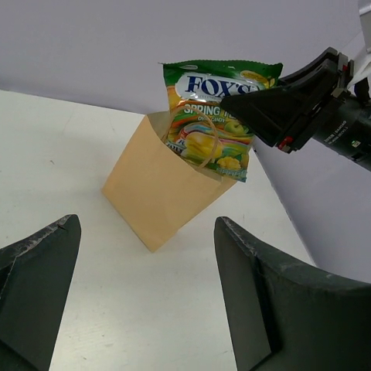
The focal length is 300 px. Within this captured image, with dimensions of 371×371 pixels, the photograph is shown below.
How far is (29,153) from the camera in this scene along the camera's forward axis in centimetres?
51.7

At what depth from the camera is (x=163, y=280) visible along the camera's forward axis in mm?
519

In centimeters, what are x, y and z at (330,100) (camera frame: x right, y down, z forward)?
(13.6, -8.1, 29.9)

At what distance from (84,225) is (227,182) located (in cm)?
24.7

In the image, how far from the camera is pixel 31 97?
1.941 ft

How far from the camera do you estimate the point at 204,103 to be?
0.367m

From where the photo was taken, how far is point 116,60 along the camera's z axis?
61.4 cm

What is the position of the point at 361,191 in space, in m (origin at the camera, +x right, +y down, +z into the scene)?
(0.411, 0.014, 0.749)

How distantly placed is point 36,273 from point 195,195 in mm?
335

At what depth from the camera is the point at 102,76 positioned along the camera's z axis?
635 millimetres

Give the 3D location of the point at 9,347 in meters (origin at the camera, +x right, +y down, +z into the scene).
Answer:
(-0.048, 0.044, 0.077)

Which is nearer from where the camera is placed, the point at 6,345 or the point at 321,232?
the point at 6,345

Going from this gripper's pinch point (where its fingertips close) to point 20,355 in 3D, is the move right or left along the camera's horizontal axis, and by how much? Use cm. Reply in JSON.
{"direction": "left", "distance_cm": 2.9}

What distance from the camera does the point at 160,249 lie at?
0.551 m

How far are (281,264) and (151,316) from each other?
1.426ft

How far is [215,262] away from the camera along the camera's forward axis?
60.4cm

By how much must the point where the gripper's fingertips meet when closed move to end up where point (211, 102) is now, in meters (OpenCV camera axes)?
(0.050, -0.117, 0.218)

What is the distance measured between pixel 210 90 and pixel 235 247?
283 mm

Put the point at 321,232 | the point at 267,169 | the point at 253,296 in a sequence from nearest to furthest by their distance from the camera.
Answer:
the point at 253,296 < the point at 321,232 < the point at 267,169

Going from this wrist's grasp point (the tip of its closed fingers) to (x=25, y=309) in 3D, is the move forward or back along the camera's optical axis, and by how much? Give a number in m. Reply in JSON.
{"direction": "back", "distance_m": 0.061}

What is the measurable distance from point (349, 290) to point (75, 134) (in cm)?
61.6

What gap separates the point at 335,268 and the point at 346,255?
1.74 inches

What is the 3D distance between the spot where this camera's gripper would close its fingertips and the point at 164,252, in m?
0.420

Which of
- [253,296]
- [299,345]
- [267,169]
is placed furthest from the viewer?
[267,169]

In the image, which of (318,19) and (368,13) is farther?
(318,19)

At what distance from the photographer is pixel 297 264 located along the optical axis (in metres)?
0.089

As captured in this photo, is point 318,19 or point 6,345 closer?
point 6,345
